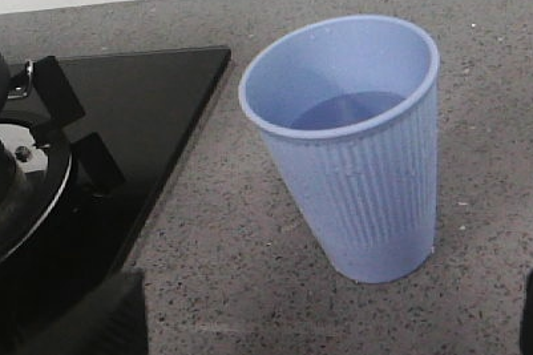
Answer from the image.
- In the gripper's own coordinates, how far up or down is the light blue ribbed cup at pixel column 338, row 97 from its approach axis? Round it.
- Down: 2 cm
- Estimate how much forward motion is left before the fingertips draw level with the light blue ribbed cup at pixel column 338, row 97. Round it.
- About 20 cm
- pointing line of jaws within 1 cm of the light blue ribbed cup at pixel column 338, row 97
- No
